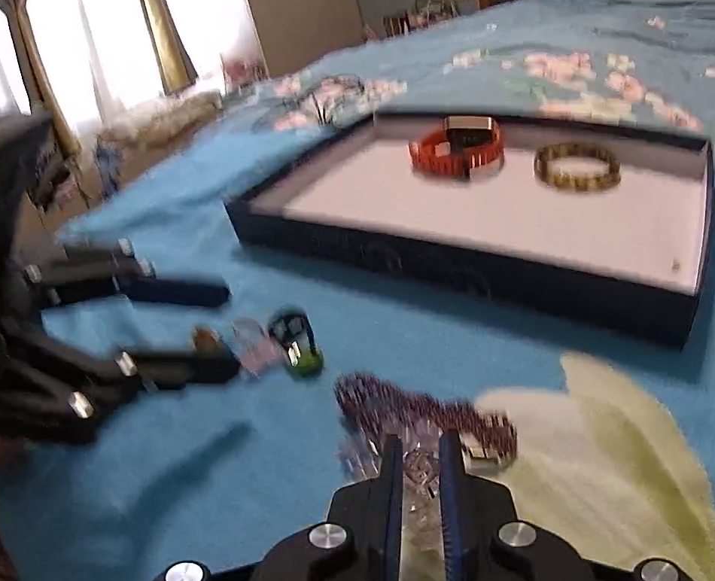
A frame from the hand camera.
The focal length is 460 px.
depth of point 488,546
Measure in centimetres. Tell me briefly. It's 6.7 centimeters away.
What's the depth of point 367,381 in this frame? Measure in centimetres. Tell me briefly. The depth is 19.4 centimeters.
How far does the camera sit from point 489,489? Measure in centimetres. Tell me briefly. That's 8.4 centimeters.
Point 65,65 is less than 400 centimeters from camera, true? Yes
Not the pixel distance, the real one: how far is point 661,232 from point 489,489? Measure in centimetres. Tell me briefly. My estimate is 21.4 centimeters.
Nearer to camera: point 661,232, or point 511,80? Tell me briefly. Closer: point 661,232
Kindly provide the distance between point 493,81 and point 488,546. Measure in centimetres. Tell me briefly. I'd say 69.1 centimeters.
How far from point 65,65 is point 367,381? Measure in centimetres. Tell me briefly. They're about 262.0 centimeters apart.
